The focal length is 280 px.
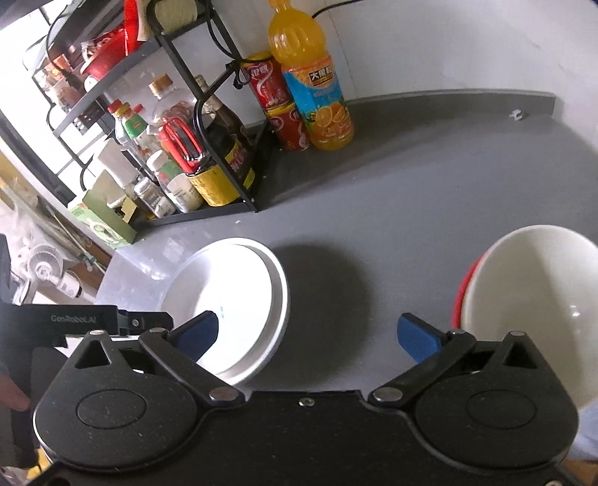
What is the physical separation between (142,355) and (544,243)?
28.1cm

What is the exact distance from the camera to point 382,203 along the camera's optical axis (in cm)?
38.0

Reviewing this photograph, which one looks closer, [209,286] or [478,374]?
[478,374]

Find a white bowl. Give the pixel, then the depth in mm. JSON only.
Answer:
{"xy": [535, 310], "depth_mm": 205}

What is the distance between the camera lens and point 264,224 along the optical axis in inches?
17.24

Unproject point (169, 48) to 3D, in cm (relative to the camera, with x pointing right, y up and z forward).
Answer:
(-17.3, 25.1, 25.5)

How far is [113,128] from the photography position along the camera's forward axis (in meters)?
0.575

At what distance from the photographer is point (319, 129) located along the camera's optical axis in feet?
1.452

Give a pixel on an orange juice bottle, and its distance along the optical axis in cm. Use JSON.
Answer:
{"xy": [314, 82], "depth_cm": 37.0}

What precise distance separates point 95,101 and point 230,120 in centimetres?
40.8

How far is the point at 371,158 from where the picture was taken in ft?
1.438

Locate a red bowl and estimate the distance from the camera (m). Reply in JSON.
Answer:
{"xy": [465, 295], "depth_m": 0.180}

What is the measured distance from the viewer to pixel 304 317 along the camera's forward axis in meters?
0.324

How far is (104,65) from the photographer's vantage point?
273 millimetres

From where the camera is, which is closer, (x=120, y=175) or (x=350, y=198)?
(x=350, y=198)

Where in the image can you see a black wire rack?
[209, 150]

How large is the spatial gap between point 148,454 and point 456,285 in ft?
1.032

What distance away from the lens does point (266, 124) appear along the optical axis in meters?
0.497

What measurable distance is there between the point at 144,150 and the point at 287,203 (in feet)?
0.983

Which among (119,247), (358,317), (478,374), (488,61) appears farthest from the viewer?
(119,247)

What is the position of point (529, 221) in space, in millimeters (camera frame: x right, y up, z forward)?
(294, 33, 279)
